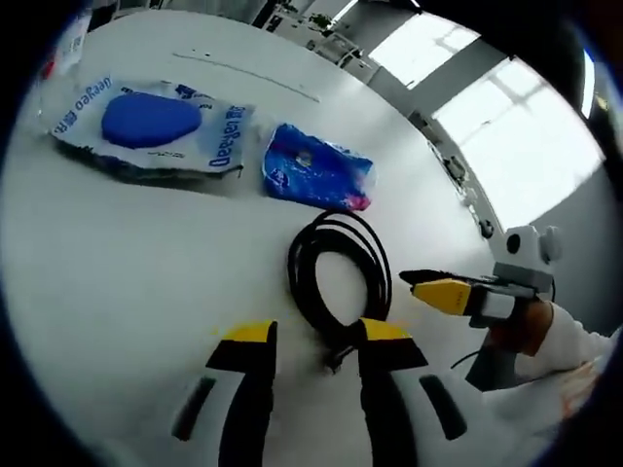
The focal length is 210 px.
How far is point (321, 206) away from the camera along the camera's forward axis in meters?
0.201

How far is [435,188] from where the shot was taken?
0.579m

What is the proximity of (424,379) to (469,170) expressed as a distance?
2459 millimetres

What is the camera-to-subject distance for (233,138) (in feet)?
0.466

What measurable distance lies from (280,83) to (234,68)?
90 mm

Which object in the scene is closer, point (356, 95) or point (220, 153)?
point (220, 153)

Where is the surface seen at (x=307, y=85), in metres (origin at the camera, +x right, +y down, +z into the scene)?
(-0.022, -0.306, 0.353)

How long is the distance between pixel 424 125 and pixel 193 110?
7.367 ft

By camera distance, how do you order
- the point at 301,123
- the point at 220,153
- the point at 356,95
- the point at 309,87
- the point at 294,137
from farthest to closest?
the point at 356,95
the point at 309,87
the point at 301,123
the point at 294,137
the point at 220,153

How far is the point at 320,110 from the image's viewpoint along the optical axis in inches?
12.61

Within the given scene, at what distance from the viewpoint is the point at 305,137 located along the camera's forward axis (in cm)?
18.5

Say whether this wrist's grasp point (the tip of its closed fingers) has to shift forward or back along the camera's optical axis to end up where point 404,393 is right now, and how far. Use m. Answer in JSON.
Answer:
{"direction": "back", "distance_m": 0.077}

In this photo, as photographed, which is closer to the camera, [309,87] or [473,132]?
[309,87]

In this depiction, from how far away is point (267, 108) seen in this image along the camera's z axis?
231 millimetres

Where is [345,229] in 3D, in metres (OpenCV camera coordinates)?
(0.028, -0.002, 0.206)

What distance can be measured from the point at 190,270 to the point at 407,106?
1.605 meters

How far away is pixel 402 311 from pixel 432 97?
3.024m

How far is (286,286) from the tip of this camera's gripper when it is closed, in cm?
2.9

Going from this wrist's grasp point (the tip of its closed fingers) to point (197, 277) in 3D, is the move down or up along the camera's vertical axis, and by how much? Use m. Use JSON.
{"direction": "up", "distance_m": 0.022}

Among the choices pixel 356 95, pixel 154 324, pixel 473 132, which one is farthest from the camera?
pixel 473 132

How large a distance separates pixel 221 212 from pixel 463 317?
46.3cm

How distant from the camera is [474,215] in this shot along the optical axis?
1057mm

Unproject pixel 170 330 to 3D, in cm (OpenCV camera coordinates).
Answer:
(-8.3, 5.6, 8.5)

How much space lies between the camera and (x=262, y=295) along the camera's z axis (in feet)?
0.427

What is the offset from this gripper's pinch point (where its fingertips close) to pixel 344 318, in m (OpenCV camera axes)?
(0.025, 0.022, 0.035)

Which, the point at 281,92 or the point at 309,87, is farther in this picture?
the point at 309,87

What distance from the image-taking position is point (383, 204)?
0.940 ft
